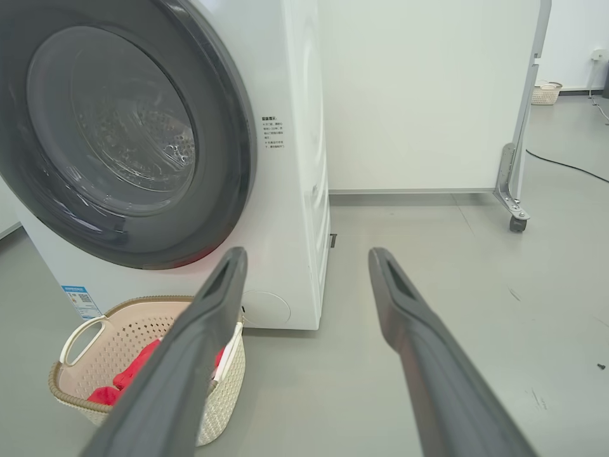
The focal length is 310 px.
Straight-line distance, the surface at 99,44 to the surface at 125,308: 45 centimetres.
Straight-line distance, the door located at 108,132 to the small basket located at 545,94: 301 centimetres.
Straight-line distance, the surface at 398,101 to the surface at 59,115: 85 centimetres.
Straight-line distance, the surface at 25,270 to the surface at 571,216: 182 centimetres.
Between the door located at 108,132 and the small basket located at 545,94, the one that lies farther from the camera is the small basket.
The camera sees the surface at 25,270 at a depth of 98 centimetres.
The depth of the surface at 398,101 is 97 centimetres.
